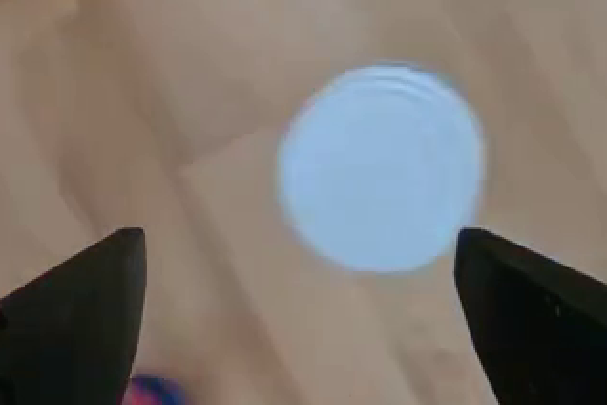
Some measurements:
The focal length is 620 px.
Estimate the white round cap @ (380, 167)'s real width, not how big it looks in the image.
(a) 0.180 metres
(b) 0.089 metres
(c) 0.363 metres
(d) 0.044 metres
d
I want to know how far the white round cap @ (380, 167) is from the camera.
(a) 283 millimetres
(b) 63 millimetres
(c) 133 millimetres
c
